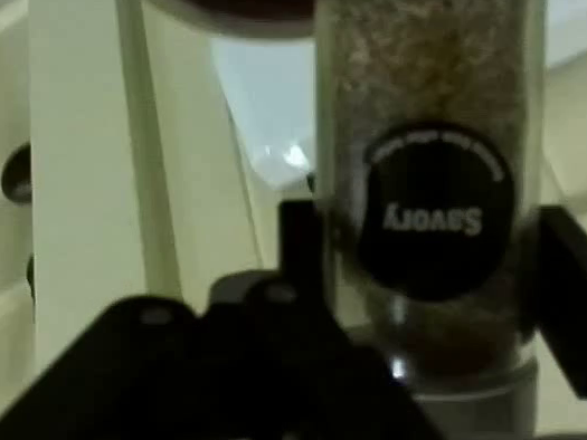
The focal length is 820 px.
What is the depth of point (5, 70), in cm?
90.3
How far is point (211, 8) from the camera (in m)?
0.298
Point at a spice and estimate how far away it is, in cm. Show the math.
Pixel: (432, 63)
Endpoints: (317, 194), (538, 198)
Apparent span = sqrt((538 - 317)^2 + (198 - 194)^2) = 221 px
Physical span: about 3.9 cm
Depth = focal length * physical span / apparent span = 820 * 3.9 / 221 = 14.5 cm
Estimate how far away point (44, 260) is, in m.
0.539
